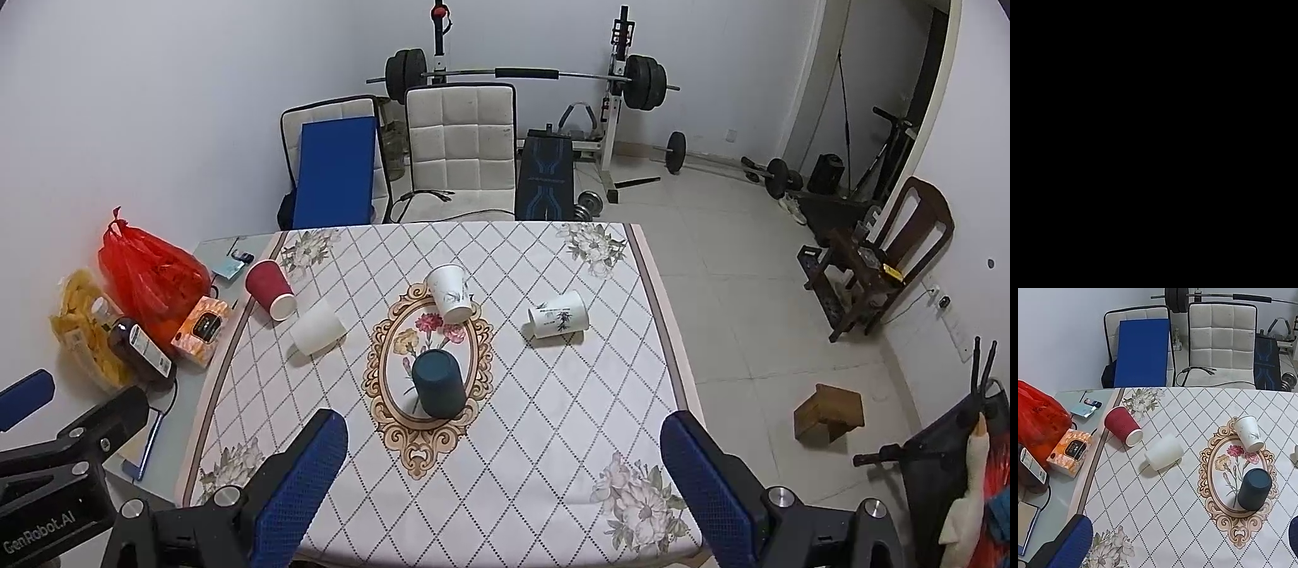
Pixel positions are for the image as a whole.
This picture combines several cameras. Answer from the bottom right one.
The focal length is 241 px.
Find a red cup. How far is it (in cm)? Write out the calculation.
Position in the image: (1123, 425)
Endpoints: (1110, 411), (1139, 442)
Apparent size = sqrt((1139 - 1110)^2 + (442 - 411)^2) = 42 px
Actual size: about 13.1 cm
Distance from the camera = focal length * actual size / apparent size = 241 * 13.1 / 42 = 75.2 cm
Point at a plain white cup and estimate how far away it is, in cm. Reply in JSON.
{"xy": [1163, 451], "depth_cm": 63.9}
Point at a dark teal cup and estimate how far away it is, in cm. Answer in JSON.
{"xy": [1254, 489], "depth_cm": 51.0}
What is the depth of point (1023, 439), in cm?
61.3
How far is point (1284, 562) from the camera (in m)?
0.49
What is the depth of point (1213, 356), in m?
1.44
